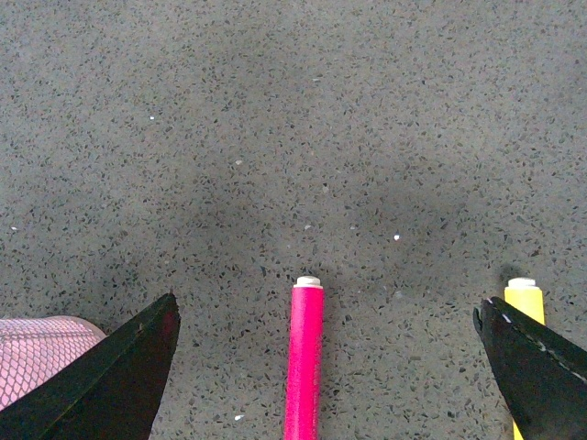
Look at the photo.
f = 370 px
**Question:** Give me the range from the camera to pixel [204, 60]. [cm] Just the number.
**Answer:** 23.9

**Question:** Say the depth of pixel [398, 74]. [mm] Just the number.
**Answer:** 218

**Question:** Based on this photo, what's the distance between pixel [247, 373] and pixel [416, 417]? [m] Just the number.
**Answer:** 0.083

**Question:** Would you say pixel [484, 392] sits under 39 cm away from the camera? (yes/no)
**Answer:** Yes

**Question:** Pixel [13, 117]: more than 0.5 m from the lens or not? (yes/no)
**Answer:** No

